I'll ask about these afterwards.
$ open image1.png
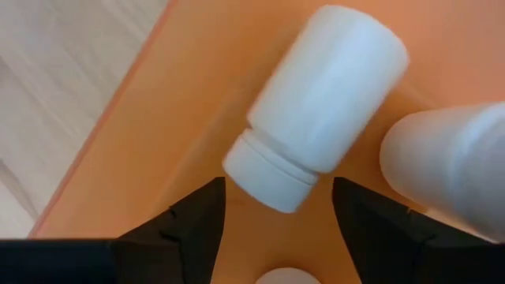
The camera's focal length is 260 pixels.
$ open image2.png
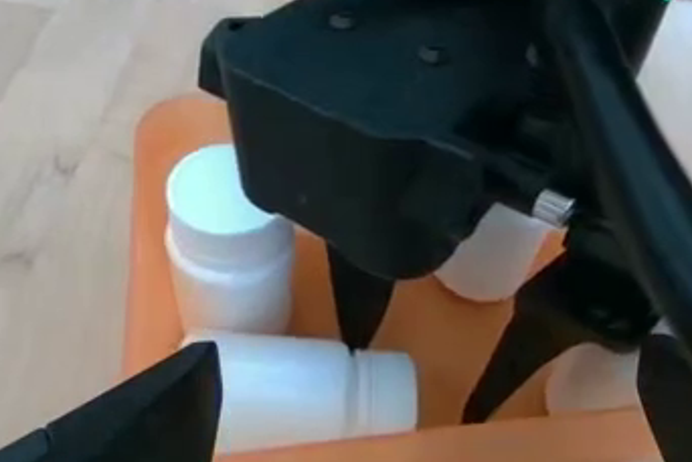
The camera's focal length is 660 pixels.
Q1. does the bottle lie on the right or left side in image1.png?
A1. right

